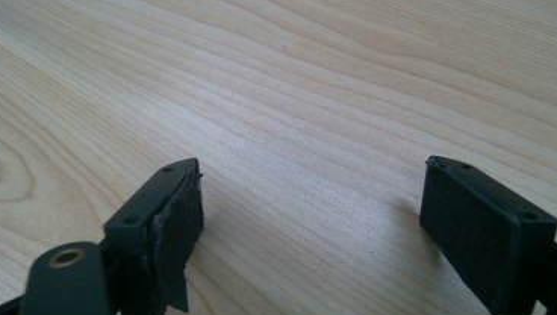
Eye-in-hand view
> How do the spot at (300, 214) and the spot at (135, 115) compare, which is closer to the camera?
the spot at (300, 214)
> What depth would a depth sensor at the camera report for the spot at (267, 220)? A rough figure will do.
107 millimetres
> please estimate depth for the spot at (548, 35)
A rough figure will do.
145 millimetres
> How far back from the lens is the spot at (412, 85)? A rough figure will do.
132 millimetres
> need distance the spot at (236, 279) to the spot at (548, 35)
A rough figure will do.
170 millimetres
> Is distance camera to the spot at (235, 215) smaller than 60 millimetres? Write 1 for yes and 0 for no.
0
